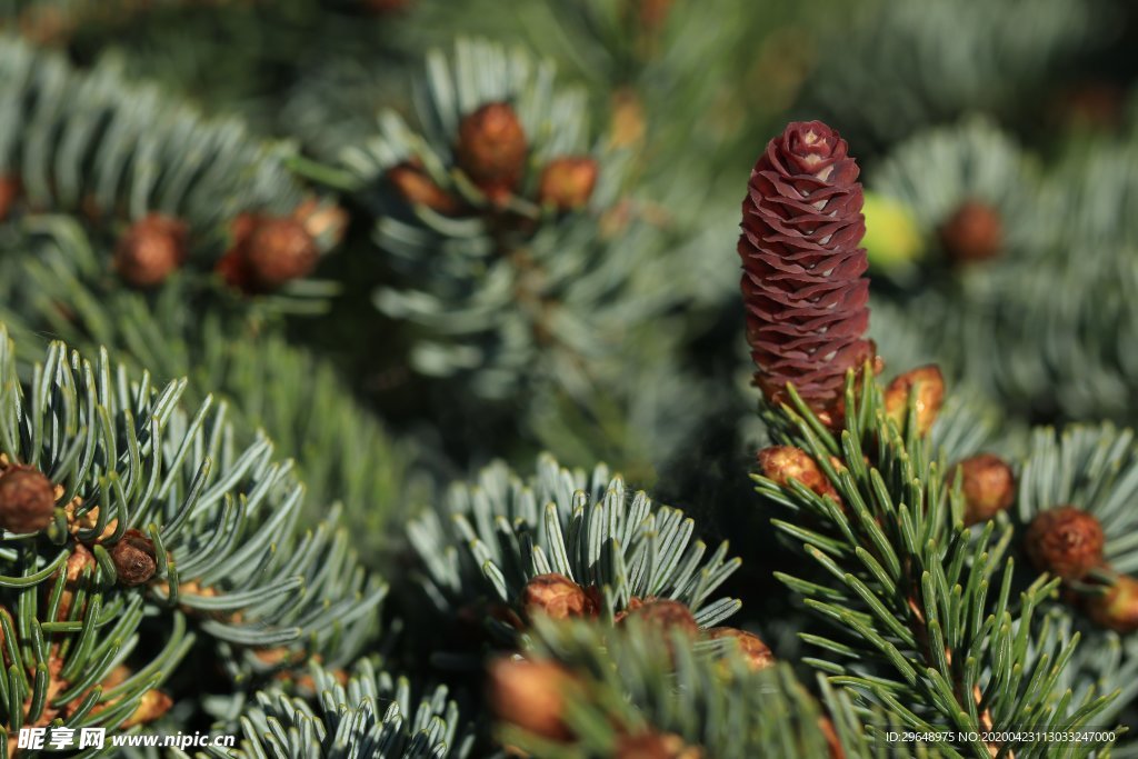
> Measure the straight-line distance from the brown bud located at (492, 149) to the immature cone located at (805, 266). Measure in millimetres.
roughly 61mm
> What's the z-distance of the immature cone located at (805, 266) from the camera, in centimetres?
Approximately 18.1cm.
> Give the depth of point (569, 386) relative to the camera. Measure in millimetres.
It's about 252mm away.
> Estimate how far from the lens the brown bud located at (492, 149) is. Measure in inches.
About 8.5in from the camera.
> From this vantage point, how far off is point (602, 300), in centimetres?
The depth is 25.0cm.
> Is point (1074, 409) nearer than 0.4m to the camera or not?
yep
